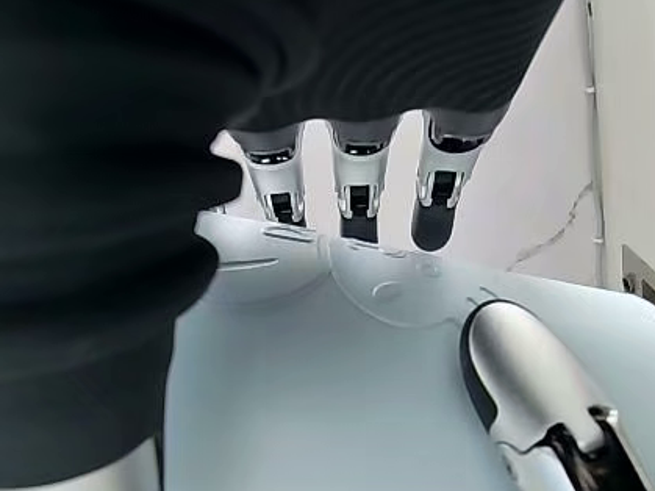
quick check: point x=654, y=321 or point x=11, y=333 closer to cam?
point x=11, y=333
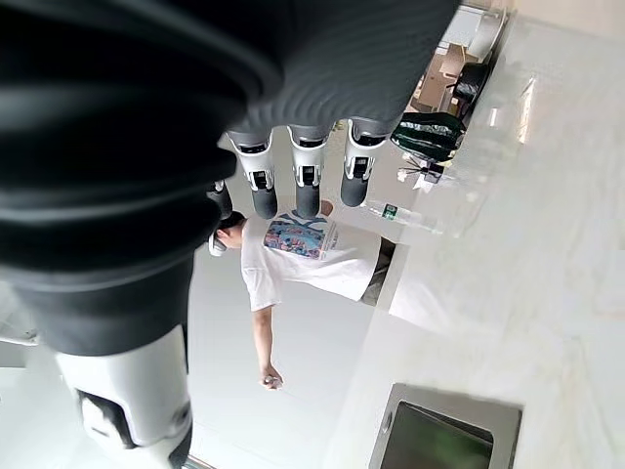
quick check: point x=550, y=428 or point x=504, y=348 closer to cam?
point x=550, y=428
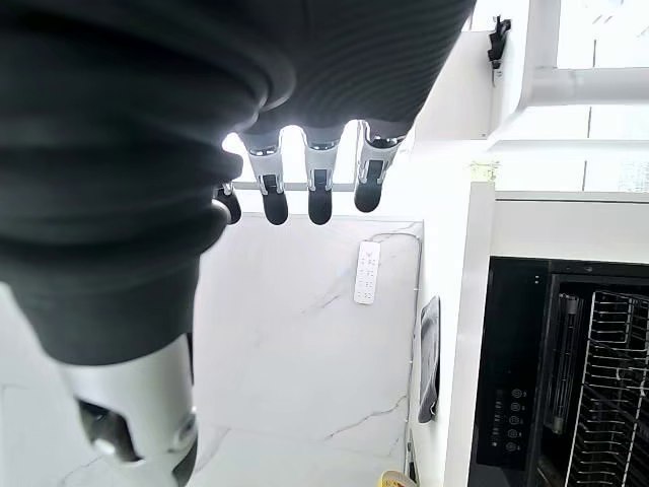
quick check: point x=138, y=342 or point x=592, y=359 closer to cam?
point x=138, y=342
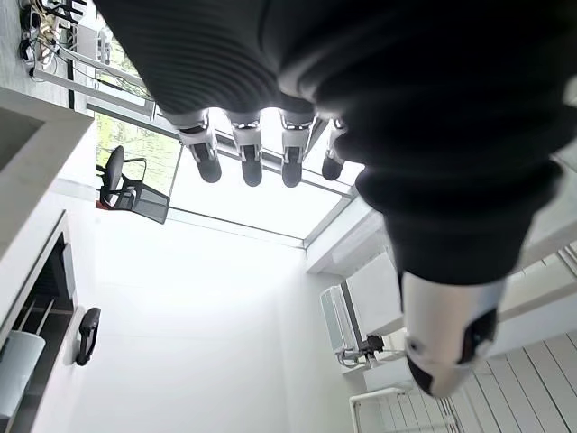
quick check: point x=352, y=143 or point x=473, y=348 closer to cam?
point x=352, y=143
